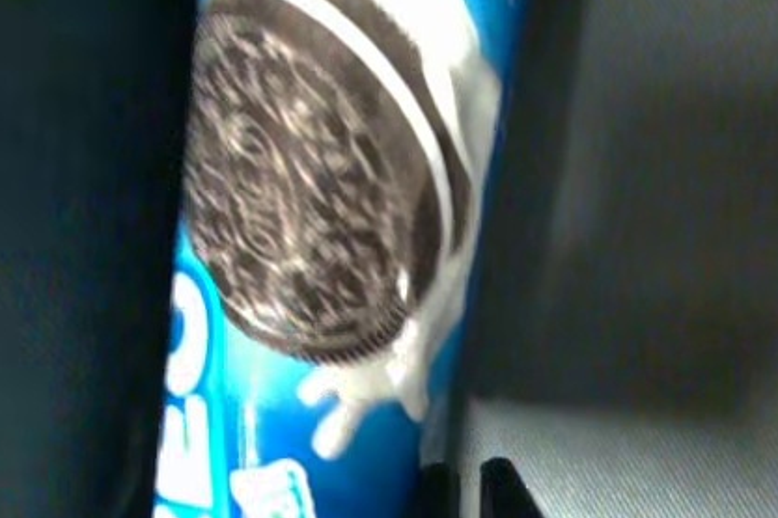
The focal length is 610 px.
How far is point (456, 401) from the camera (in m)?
0.11
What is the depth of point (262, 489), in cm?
7.8
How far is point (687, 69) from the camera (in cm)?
9.8
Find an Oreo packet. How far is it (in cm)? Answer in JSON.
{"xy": [351, 43], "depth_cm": 6.7}
